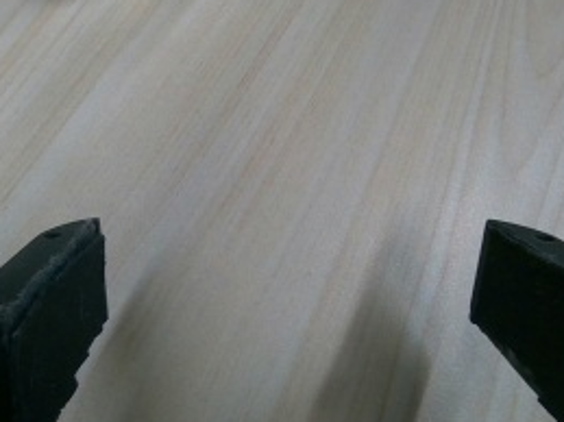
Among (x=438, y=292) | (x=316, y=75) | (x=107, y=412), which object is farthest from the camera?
(x=316, y=75)

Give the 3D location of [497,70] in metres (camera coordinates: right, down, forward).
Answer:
(0.069, -0.045, 0.156)

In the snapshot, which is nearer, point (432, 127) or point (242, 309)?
point (242, 309)

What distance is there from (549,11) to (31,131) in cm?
17.4

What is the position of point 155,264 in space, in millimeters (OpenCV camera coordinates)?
(-32, 13, 116)

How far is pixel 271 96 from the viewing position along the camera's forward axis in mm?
141

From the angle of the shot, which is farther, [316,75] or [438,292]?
[316,75]

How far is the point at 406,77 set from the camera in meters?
0.150

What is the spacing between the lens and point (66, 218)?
0.385 feet

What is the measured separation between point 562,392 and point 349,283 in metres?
0.058

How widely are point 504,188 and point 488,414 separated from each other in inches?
2.43

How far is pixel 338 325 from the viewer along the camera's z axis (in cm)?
11.7

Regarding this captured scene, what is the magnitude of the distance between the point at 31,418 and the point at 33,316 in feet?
0.049

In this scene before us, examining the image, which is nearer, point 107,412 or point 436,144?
point 107,412

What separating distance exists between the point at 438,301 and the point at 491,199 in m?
0.035

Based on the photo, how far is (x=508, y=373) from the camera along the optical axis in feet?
0.389

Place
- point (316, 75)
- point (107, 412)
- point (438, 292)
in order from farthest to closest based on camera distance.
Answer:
point (316, 75) → point (438, 292) → point (107, 412)

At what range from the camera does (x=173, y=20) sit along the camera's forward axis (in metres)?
0.146

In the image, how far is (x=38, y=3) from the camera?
0.465ft

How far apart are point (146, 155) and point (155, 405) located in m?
0.064

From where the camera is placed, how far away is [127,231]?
118 millimetres

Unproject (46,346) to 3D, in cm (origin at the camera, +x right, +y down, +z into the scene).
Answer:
(-3.5, 2.1, 6.8)

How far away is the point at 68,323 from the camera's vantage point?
0.075 m
